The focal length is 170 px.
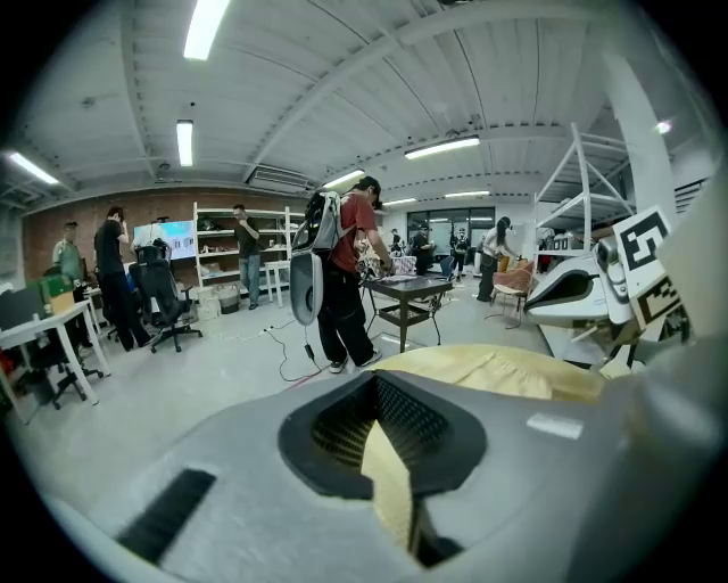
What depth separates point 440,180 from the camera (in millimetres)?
4282

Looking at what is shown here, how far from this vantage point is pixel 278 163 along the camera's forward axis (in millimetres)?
3124

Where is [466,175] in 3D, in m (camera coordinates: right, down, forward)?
(2.611, -3.015, 3.779)

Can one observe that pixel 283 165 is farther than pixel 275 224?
No

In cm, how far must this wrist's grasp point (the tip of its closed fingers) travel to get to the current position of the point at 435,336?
209.2

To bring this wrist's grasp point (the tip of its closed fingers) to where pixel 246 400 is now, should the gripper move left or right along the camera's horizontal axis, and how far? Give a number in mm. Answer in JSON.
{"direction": "left", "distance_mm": 919}

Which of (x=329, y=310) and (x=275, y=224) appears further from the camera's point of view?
(x=275, y=224)

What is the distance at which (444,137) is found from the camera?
2332 millimetres

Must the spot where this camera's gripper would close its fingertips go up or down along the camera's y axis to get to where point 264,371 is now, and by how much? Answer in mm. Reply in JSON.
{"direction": "down", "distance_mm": 697}

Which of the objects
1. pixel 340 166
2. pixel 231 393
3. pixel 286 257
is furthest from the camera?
pixel 286 257

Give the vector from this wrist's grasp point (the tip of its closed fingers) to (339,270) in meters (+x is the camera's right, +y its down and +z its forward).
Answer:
(-0.205, -0.161, 0.970)

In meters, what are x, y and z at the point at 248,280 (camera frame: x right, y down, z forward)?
(-2.264, -0.121, 2.783)

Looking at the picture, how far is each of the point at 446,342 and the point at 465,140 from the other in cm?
287.7

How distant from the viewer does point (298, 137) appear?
234.6 centimetres

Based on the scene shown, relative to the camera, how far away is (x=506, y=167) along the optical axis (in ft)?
9.560

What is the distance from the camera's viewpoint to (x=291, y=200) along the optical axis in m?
4.507

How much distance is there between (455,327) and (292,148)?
4327 mm

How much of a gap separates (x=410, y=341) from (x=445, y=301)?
5.878ft

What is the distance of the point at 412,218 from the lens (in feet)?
18.687

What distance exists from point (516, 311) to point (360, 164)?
455.0 centimetres

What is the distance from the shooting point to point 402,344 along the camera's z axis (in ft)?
4.597

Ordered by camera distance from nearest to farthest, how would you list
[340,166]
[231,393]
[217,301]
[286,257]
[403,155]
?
[231,393] → [217,301] → [403,155] → [340,166] → [286,257]

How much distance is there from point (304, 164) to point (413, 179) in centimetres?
299.6

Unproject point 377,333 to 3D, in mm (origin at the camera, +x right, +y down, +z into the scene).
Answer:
(83, 563, 2050)

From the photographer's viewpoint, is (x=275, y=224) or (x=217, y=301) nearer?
(x=217, y=301)

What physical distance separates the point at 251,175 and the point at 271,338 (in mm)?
3965

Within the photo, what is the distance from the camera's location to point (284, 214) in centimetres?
394.9
